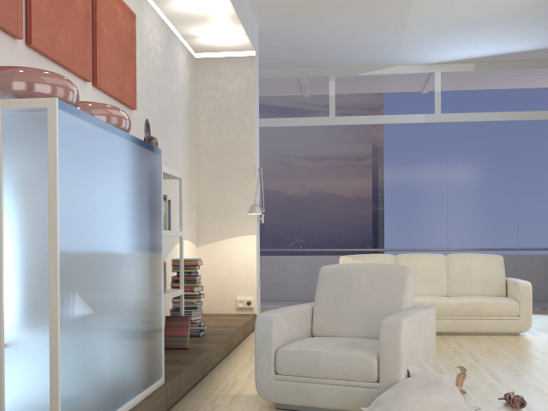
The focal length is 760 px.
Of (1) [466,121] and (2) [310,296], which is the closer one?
(1) [466,121]

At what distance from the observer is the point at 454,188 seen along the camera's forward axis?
11.3 m

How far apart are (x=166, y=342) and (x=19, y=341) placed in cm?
312

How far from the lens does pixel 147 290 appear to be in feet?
13.6

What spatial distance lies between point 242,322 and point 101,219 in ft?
15.5

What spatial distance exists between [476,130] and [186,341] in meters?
6.81

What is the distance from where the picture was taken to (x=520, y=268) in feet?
36.4

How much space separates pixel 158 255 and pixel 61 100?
1617mm

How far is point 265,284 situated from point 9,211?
32.1 feet

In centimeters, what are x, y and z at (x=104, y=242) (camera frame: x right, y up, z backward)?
(-77, -17, -342)

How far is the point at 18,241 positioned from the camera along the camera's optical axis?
114 inches

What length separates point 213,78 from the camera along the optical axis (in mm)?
9022

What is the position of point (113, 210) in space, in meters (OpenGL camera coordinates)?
(-0.76, -0.02, -3.57)

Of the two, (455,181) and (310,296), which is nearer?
(455,181)

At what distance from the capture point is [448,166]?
11.3m

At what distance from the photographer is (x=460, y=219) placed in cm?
1123

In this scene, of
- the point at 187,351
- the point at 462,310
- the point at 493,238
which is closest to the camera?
the point at 187,351

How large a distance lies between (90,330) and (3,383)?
453 millimetres

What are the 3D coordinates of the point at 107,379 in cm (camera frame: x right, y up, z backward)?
(-76, -80, -342)

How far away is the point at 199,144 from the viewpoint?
29.5 ft

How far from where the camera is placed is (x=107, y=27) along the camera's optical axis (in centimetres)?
561

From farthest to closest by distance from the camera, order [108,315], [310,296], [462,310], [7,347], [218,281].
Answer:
[310,296]
[218,281]
[462,310]
[108,315]
[7,347]

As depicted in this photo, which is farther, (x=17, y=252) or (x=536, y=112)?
(x=536, y=112)
